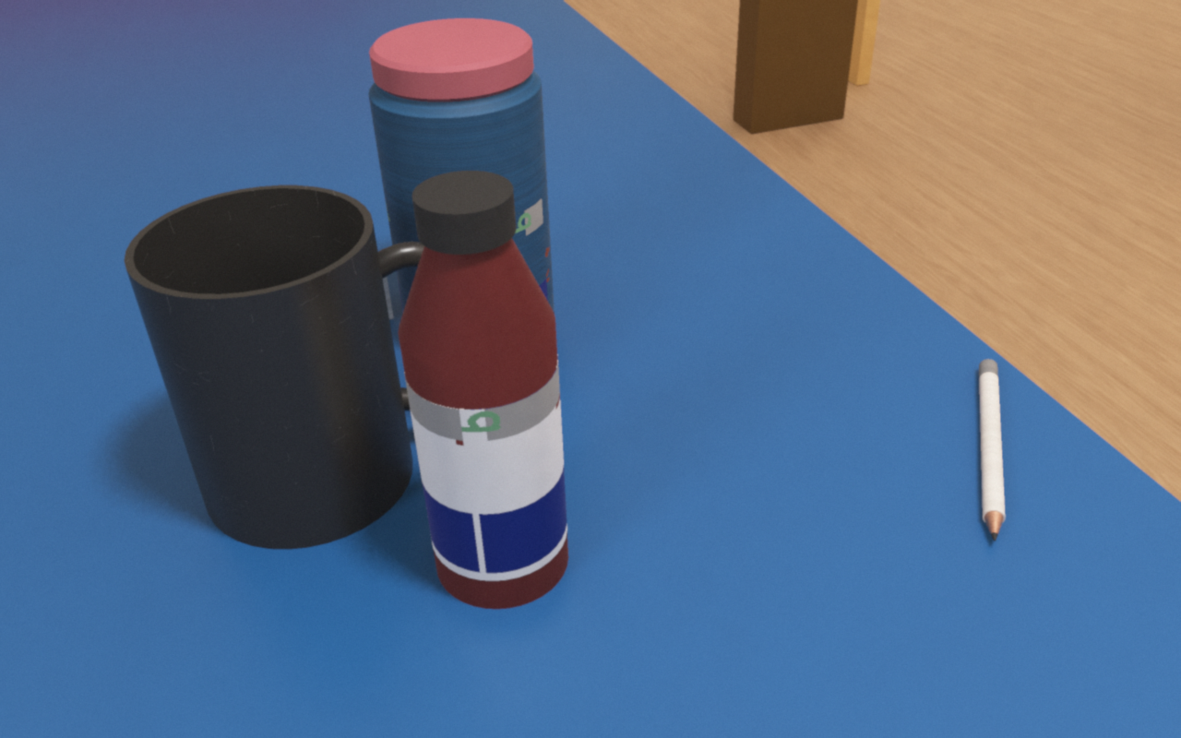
**Question:** what depth is the mug near [279, 359] at
(Unit: meters) Use a full sentence.
**Answer:** In camera coordinates, the mug near [279, 359] has a depth of 0.346 m.

**Question:** From this vantage point, how far off is the pen near [991, 447] (meters)? Use a full sentence.
**Answer:** The picture puts the pen near [991, 447] at a depth of 0.421 m.

**Question:** Would the bottle near [484, 397] be farther from the viewpoint than the spot at pixel [526, 100]?
**Answer:** no

**Question:** Quick one: the spot at pixel [455, 512] nearer the lens than the spot at pixel [181, 137]?
**Answer:** yes

